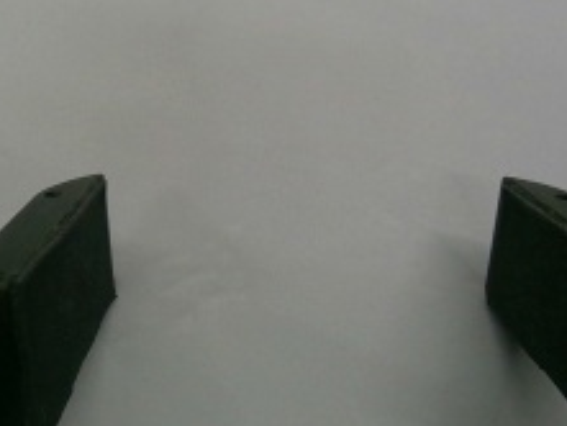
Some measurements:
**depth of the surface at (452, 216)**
4.7 in

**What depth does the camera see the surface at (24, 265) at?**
2.5 in

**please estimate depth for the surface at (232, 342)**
4.0 in

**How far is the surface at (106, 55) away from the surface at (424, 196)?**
3.2 in

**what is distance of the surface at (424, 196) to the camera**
4.7 in

